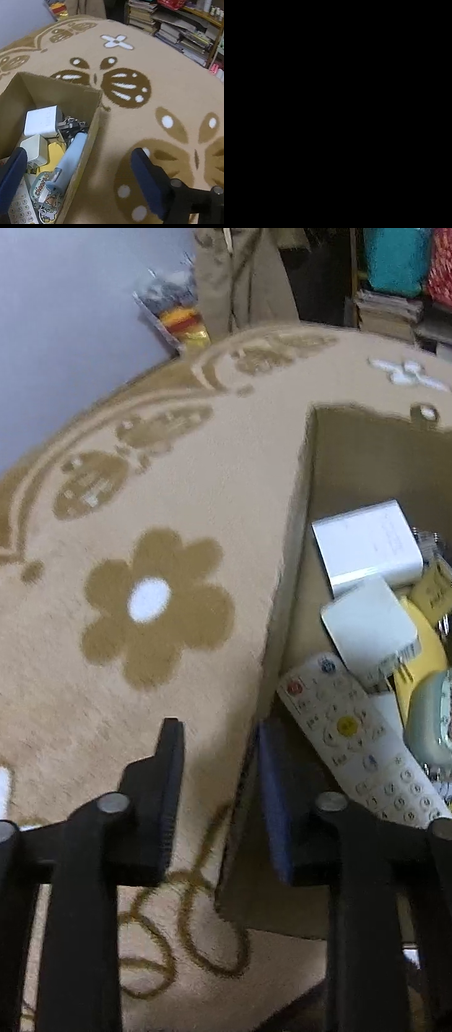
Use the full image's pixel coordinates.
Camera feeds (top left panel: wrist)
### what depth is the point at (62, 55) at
40.2 centimetres.

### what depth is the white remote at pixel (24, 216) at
17.2 centimetres.

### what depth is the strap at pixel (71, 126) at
26.6 centimetres.

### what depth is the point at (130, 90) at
34.8 centimetres.

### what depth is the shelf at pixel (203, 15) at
75.8 centimetres.

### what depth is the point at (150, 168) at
9.4 centimetres.

